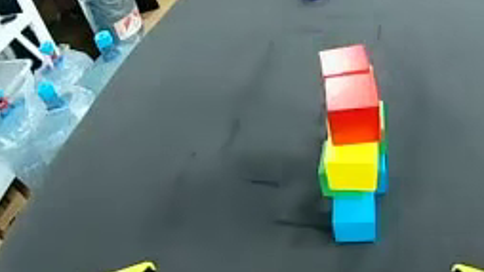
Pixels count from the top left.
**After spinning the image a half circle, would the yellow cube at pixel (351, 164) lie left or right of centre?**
left

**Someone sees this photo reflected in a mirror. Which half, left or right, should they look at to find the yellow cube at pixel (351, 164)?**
left

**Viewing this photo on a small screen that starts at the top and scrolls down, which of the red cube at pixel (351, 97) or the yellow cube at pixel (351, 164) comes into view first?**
the red cube

